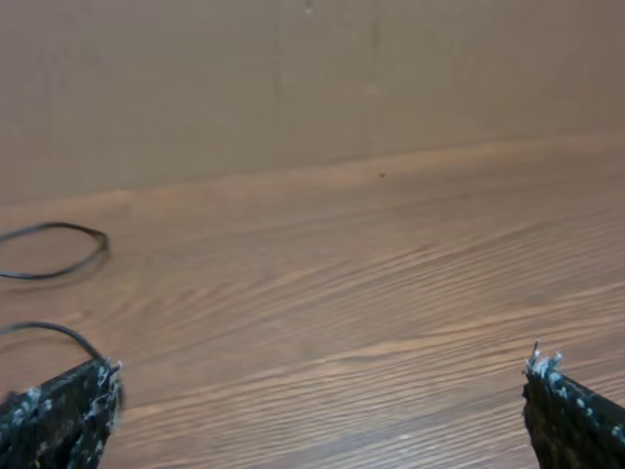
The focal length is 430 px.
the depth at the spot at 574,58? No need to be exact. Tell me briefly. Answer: About 0.72 meters from the camera.
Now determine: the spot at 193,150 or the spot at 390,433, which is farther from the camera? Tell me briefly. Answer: It's the spot at 193,150.
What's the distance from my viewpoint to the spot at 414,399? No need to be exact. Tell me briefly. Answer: Approximately 0.32 meters.
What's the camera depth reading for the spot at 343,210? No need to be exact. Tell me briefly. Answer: The depth is 0.55 meters.
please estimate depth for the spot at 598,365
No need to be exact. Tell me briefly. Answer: Its depth is about 0.35 meters.
